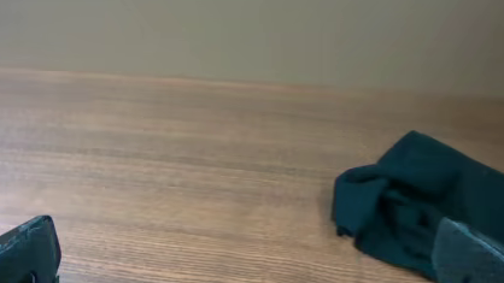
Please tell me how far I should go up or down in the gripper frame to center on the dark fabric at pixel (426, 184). 5.5 inches down.
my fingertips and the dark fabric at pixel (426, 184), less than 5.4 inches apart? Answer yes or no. No.
